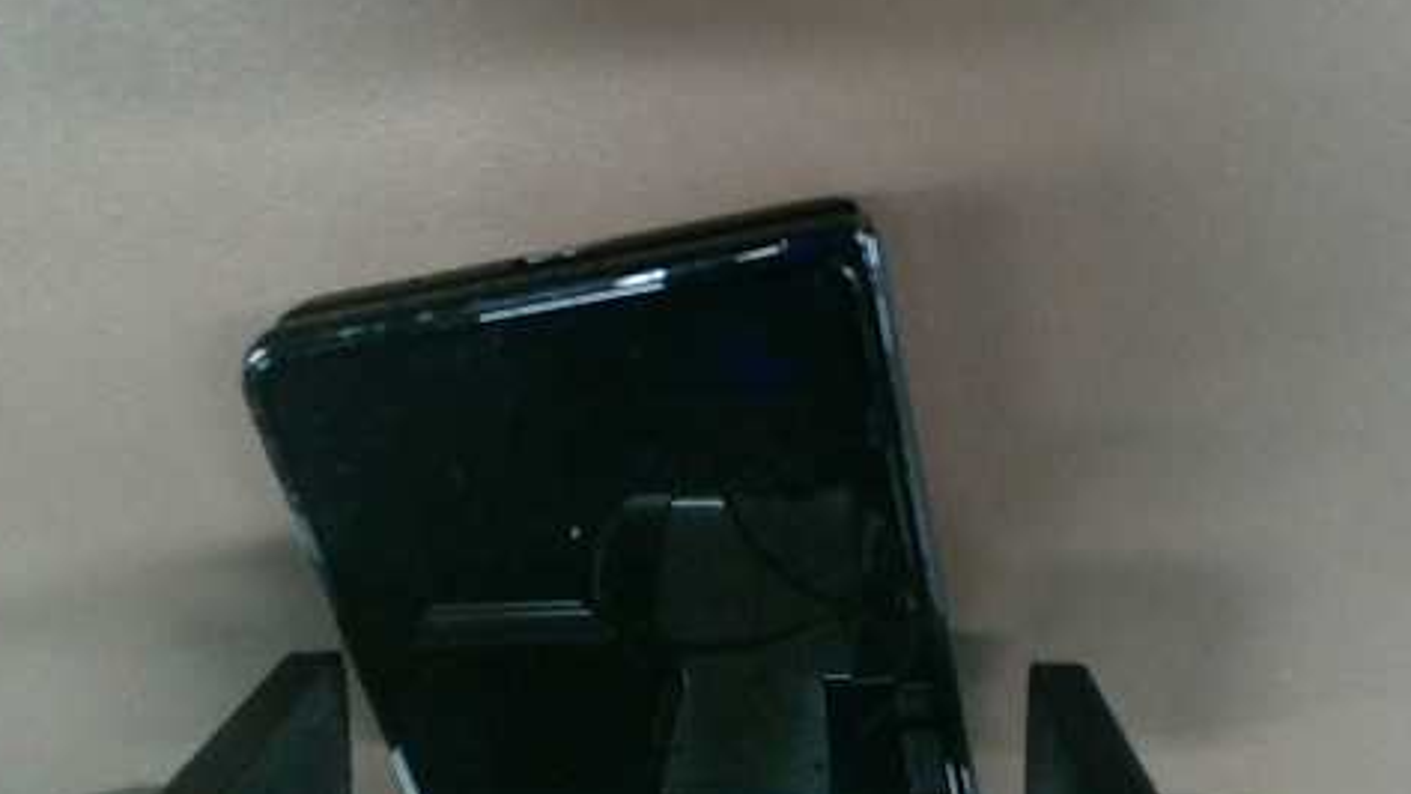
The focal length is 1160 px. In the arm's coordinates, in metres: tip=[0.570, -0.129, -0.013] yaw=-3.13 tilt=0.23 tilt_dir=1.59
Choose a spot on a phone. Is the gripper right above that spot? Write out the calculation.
Phone: at (604, 485)
Going straight down, the gripper lands at: (698, 687)
Gap right in the image ~ -0.009 m
Gap up in the image ~ 0.043 m
Image right, in the arm's axes = (cos(yaw), sin(yaw)) = (cos(-3.13), sin(-3.13)) = (-1.000, -0.012)
Image up, in the arm's axes = (-sin(yaw), cos(yaw)) = (0.012, -1.000)
Move = gap right * image right + gap up * image up = -0.009 * (-1.000, -0.012) + 0.043 * (0.012, -1.000) = (0.010, -0.043) m
Goal = tip + move = (0.570, -0.129) + (0.010, -0.043) = (0.580, -0.172) m
Length of the move = sqrt(0.010**2 + (-0.043)**2) = 0.044 m
Lined up (within 0.02 m)? 0.044 >= 0.02, so no
